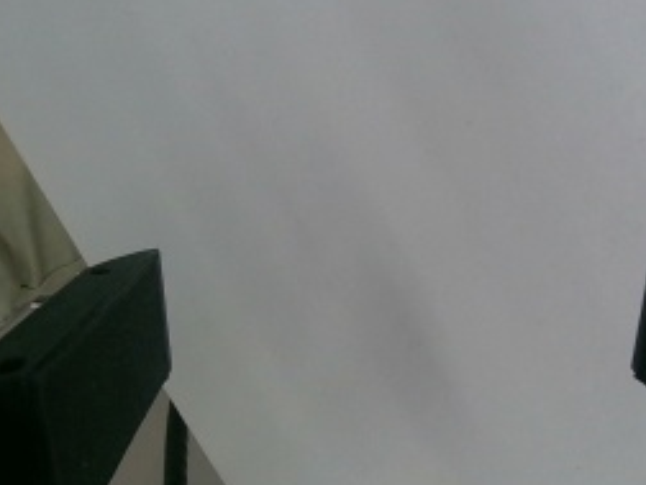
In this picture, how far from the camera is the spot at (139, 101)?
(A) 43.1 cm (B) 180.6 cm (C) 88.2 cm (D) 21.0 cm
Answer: D
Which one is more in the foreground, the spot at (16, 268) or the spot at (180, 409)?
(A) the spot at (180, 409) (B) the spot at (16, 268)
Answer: A
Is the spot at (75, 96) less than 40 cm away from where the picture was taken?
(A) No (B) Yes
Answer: B
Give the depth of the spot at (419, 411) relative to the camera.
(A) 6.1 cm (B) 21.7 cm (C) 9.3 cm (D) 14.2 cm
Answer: B
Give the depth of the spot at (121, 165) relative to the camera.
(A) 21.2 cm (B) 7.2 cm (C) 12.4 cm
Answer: A
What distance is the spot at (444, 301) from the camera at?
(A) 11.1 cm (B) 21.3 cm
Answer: B
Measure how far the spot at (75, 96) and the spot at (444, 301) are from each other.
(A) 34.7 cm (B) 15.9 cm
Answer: B
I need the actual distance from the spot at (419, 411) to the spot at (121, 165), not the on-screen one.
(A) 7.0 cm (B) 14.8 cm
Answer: B
